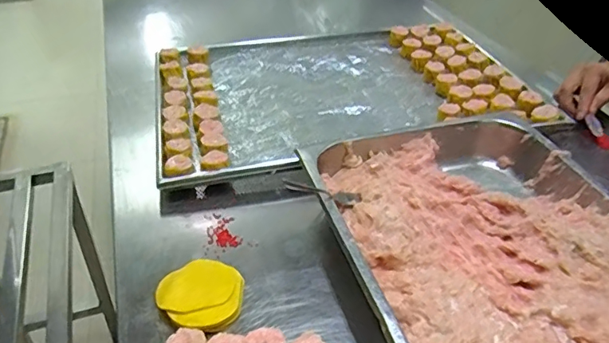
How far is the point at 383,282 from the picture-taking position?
506mm

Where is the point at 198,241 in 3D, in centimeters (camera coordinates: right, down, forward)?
(-12.8, 8.4, 60.9)

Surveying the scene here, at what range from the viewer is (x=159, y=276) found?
0.57 meters

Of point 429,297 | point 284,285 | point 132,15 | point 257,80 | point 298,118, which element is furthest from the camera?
point 132,15

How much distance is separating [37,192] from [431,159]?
0.80 m

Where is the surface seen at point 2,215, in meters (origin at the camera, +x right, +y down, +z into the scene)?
(-0.607, 0.089, 1.019)

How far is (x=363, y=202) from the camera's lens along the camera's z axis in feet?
1.94

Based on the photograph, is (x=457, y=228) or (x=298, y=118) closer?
(x=457, y=228)

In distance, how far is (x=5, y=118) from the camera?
7.952 feet

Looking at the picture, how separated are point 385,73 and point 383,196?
427 millimetres

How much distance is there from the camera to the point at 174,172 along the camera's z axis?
67.0cm

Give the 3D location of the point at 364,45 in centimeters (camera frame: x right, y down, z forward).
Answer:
(12.2, -25.7, 102.9)

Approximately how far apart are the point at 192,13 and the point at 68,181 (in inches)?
24.22

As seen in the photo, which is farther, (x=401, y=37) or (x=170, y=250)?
(x=401, y=37)

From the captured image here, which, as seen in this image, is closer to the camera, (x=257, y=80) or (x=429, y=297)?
(x=429, y=297)

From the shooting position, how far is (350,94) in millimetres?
892

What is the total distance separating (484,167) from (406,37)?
1.323ft

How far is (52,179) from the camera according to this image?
3.482 ft

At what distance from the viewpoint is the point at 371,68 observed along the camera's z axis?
96.9 centimetres

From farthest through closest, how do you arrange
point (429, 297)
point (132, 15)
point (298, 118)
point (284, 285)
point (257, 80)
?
point (132, 15) > point (257, 80) > point (298, 118) > point (284, 285) > point (429, 297)

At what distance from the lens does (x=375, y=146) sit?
2.215ft

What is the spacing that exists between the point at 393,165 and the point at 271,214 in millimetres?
171

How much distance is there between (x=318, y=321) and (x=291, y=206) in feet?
0.62
